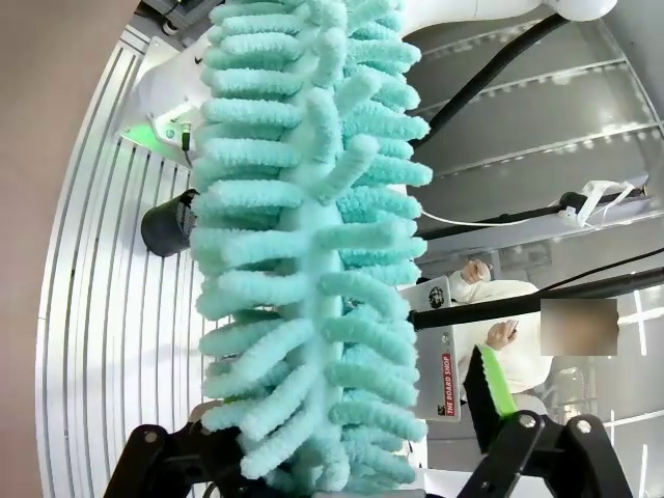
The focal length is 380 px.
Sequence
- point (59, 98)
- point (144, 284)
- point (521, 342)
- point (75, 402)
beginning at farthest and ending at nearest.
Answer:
point (521, 342), point (144, 284), point (75, 402), point (59, 98)

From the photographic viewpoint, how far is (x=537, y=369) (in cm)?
121.3

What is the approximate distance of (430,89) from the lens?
268.8cm

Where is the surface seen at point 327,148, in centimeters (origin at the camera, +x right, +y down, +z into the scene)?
(-0.1, -2.9, 9.9)

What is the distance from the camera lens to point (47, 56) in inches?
11.05

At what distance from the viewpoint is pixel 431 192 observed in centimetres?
260.4

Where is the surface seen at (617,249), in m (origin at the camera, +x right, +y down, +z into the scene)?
(1.838, -0.033, 1.922)

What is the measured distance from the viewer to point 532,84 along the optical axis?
2.183 metres

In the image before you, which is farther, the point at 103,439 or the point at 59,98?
the point at 103,439

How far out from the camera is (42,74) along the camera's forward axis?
0.911 feet

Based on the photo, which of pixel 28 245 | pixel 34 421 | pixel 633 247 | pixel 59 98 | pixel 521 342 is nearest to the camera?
pixel 34 421

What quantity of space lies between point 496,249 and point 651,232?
112.0 centimetres

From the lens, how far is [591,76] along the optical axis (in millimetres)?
1938

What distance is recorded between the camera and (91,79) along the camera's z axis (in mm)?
335

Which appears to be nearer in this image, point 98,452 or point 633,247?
point 98,452

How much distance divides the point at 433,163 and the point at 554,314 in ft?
5.495

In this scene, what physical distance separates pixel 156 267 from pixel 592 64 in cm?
285.5

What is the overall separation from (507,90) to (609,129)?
777mm

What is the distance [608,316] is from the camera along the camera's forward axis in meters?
1.105

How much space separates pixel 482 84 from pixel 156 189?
522 millimetres

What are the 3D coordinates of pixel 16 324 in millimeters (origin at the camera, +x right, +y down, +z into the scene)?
(-275, 61, 240)

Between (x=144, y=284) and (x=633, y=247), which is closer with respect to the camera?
(x=144, y=284)

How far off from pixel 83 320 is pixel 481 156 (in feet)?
8.292
